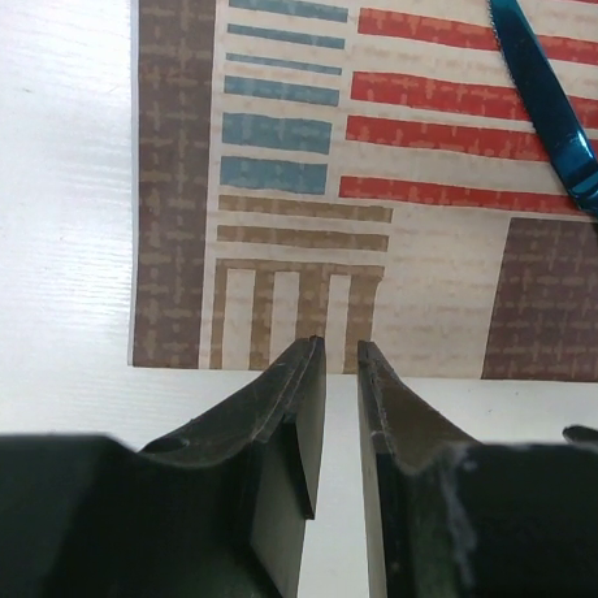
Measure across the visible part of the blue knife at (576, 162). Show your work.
Actual span ≈ 1.8 cm
Opposite edges: (557, 172), (594, 153)
Span in pixels = √((594 - 557)² + (172 - 153)²) = 42 px
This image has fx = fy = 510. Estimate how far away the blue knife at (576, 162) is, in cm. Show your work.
Depth = focal length · actual span / span in pixels = 510 · 1.8 / 42 = 21.9 cm
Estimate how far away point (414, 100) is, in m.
0.220
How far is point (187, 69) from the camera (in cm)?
20.3
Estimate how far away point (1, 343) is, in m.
0.225
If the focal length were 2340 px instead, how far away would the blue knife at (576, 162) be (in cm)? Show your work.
Depth = focal length · actual span / span in pixels = 2340 · 1.8 / 42 = 100.3 cm
